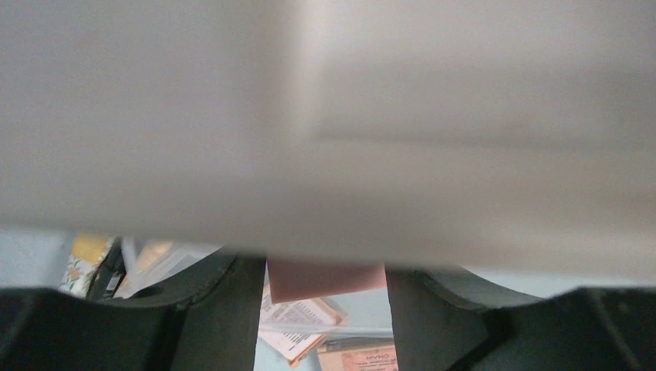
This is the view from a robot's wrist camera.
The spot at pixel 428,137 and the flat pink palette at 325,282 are 14.5 cm apart.
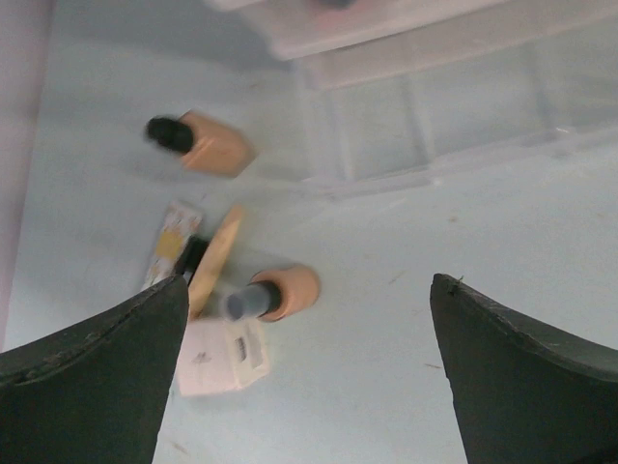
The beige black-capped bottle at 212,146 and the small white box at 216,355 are 15.4 cm apart.
